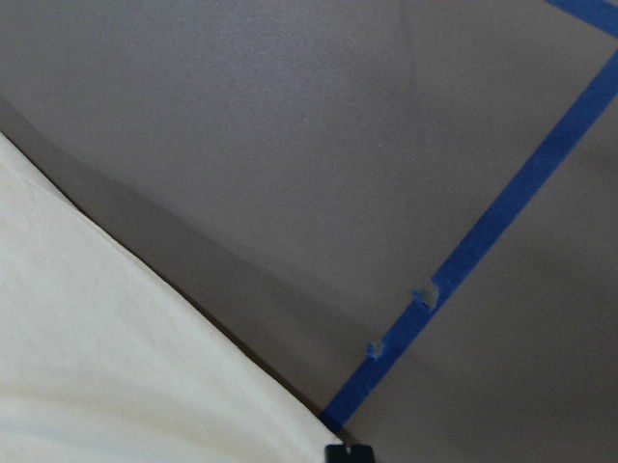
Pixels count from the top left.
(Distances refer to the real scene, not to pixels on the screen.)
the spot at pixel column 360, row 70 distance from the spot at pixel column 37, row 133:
194 millimetres
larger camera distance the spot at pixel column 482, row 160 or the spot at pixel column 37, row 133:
the spot at pixel column 37, row 133
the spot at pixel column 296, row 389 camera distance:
199 millimetres
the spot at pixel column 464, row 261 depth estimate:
180 millimetres
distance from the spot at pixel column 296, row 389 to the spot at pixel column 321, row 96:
133 millimetres
